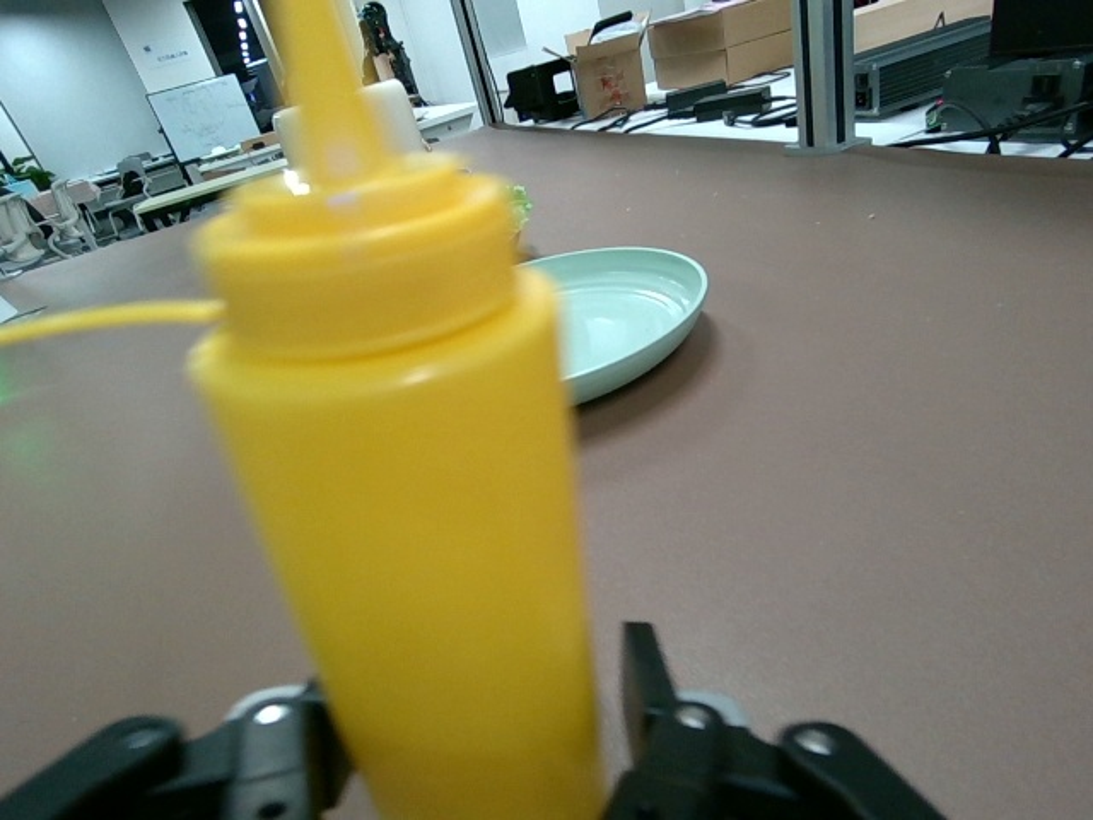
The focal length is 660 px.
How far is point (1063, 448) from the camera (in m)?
0.222
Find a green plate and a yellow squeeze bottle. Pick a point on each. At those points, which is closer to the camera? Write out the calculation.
Green plate: at (632, 299), depth ≈ 41.4 cm
Yellow squeeze bottle: at (381, 385), depth ≈ 6.9 cm
Comparison: 6.9 < 41.4
Closer: yellow squeeze bottle
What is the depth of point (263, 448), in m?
0.073
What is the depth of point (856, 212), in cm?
47.4
